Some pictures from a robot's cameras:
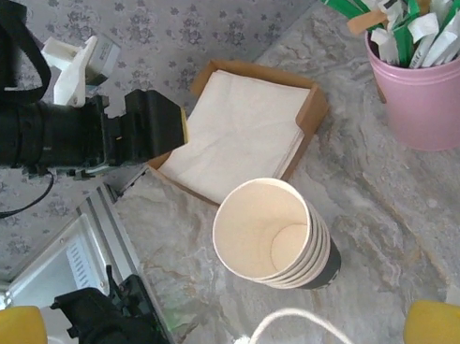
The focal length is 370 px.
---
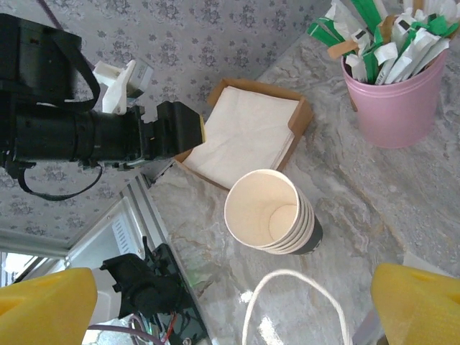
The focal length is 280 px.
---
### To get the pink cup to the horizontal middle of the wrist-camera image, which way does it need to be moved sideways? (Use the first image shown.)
left

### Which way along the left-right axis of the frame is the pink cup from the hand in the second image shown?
right

